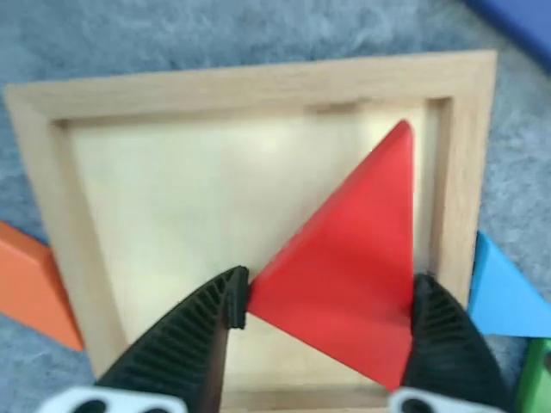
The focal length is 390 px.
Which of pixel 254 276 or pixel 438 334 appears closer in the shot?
pixel 438 334

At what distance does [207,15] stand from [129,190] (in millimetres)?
52

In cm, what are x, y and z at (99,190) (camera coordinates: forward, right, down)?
(11.3, -5.4, -0.5)

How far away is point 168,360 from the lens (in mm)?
83

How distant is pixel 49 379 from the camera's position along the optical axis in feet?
0.480

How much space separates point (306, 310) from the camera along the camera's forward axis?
0.110 meters

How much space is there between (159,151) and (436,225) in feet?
0.264

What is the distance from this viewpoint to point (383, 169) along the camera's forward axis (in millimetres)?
87

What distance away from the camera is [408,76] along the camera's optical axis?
0.306 feet

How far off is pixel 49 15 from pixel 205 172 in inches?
2.23

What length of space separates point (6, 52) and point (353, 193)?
0.100 m

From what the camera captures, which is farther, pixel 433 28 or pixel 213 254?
pixel 213 254

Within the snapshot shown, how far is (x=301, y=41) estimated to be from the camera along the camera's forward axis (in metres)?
0.100

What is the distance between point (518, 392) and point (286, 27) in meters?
0.140

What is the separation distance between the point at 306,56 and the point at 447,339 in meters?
0.077

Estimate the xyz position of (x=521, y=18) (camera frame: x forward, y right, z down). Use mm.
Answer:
(88, 53, -43)

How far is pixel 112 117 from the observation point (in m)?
0.106

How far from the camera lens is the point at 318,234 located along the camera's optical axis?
97 mm

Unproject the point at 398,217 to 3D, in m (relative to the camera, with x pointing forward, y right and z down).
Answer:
(0.093, 0.027, 0.002)

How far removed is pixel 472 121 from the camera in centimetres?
9.6

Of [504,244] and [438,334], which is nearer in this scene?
[438,334]
